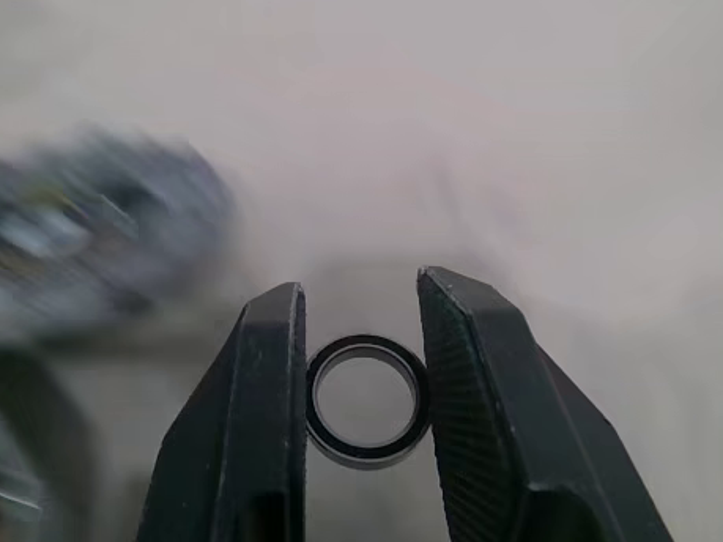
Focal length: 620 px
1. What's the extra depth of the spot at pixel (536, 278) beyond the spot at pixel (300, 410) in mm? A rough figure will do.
The difference in camera distance, the spot at pixel (536, 278) minus the spot at pixel (300, 410), is 80mm.
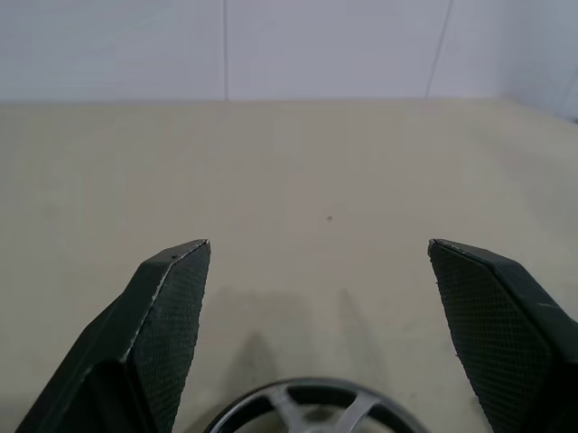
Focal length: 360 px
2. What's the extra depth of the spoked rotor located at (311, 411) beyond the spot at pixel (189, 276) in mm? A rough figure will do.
The difference in camera distance, the spoked rotor located at (311, 411) minus the spot at pixel (189, 276), is 50mm.
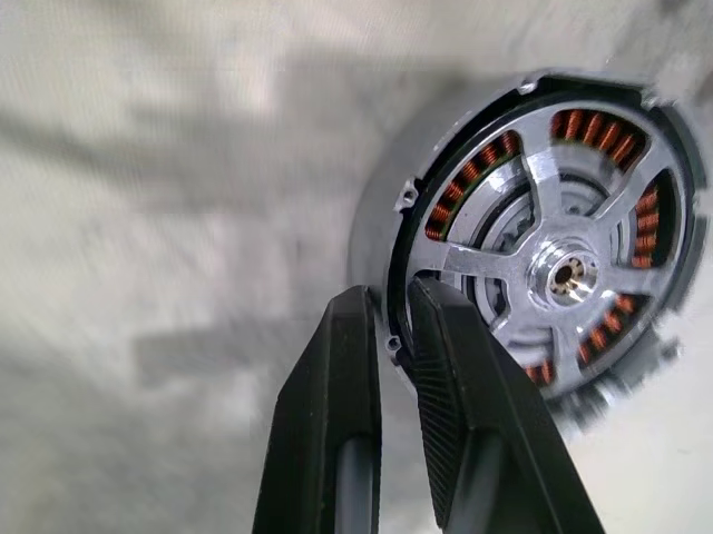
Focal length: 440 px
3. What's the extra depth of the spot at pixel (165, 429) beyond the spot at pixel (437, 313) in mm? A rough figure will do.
The difference in camera distance, the spot at pixel (165, 429) minus the spot at pixel (437, 313), is 37mm.
